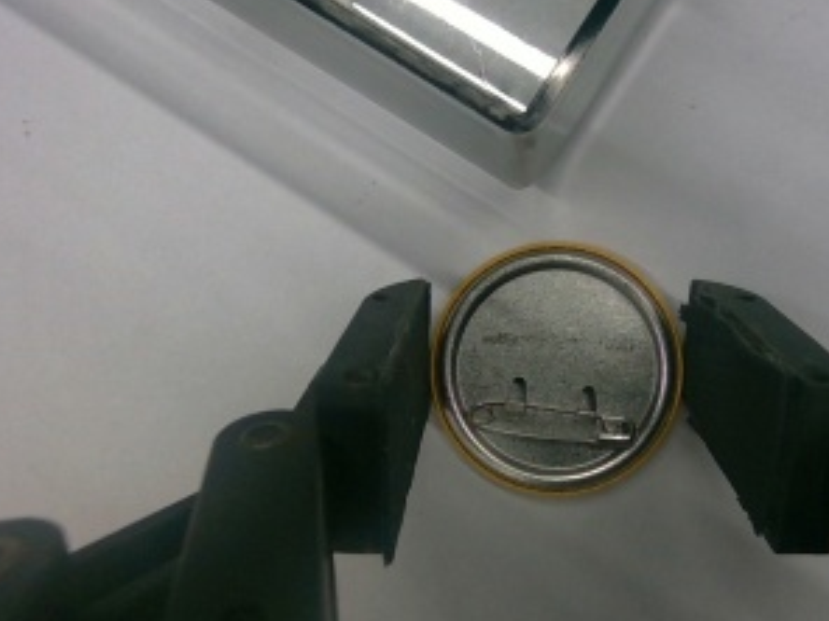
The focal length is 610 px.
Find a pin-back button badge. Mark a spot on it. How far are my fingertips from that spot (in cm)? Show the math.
Where the fingertips would meet: at (551, 325), depth ≈ 11.2 cm
Pin-back button badge: at (555, 367), depth ≈ 9.0 cm
Forward = object depth - fingertip depth = 9.0 - 11.2 = -2.2 cm
Right of the fingertips ≈ -0.1 cm
Down from the fingertips ≈ 0.5 cm
Distance = √(forward² + right² + down²) = √((-2.2)² + (-0.1)² + 0.5²) = 2.3 cm
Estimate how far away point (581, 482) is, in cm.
9.0
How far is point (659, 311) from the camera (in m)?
0.091
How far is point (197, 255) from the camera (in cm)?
11.2
